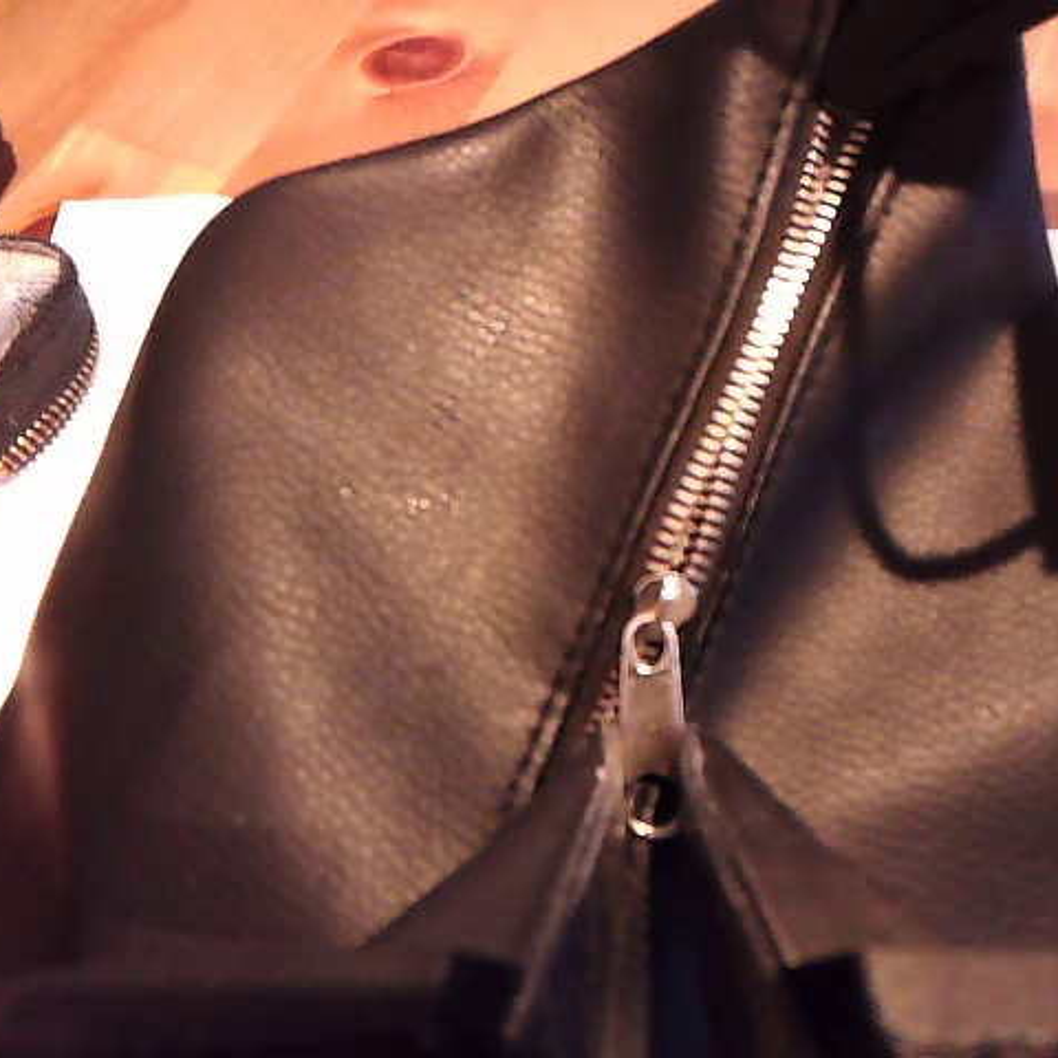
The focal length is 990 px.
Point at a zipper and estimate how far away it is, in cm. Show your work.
Pixel: (702, 508)
Opposite edges: (627, 799), (820, 109)
Size in the image = sqrt((820 - 627)**2 + (799 - 109)**2) = 716 px
Actual size ~ 9.9 cm
Distance = focal length * actual size / size in the image = 990 * 9.9 / 716 = 13.7 cm
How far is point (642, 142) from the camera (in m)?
0.148
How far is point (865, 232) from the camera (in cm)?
14.7
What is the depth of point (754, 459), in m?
0.138
